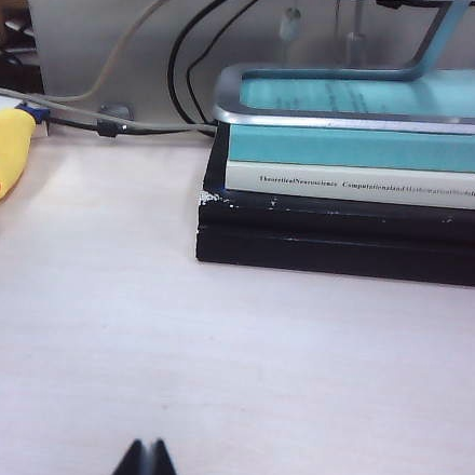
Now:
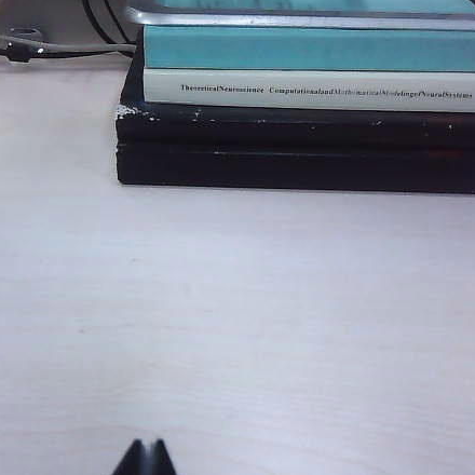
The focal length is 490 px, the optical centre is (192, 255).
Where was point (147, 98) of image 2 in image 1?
[227, 186]
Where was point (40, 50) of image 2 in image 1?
[125, 126]
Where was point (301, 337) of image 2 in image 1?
[371, 432]
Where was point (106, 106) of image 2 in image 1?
[185, 183]
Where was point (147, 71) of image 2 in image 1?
[230, 163]
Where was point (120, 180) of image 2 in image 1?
[198, 258]
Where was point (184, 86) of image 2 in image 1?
[262, 178]
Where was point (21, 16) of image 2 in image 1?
[111, 96]
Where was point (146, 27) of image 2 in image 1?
[232, 126]
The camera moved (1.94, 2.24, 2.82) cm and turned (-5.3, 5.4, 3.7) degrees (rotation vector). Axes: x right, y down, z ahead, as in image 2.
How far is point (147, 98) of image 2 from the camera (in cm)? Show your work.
In image 1: (227, 186)
Lens distortion: small
With the camera's turn undone = (227, 186) rotated by (5.3, -5.4, -3.7) degrees = (175, 139)
Disparity in y = 139 - 98 = 41 px
Pixels from centre = 139 - 255 = -116 px
Depth = (focal length * move down - pixels from centre * move ahead) / disparity = (490 * 2.24 - (-116) * 2.82) / 41 = (1097.6 - (-327.12)) / 41 = 1424.72 / 41 = 34.7 cm
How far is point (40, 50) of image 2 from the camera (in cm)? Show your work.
In image 1: (125, 126)
Lens distortion: small
With the camera's turn undone = (125, 126) rotated by (5.3, -5.4, -3.7) degrees = (64, 80)
Disparity in y = 80 - 50 = 30 px
Pixels from centre = 80 - 255 = -175 px
Depth = (focal length * move down - pixels from centre * move ahead) / disparity = (490 * 2.24 - (-175) * 2.82) / 30 = (1097.6 - (-493.5)) / 30 = 1591.1 / 30 = 53.0 cm
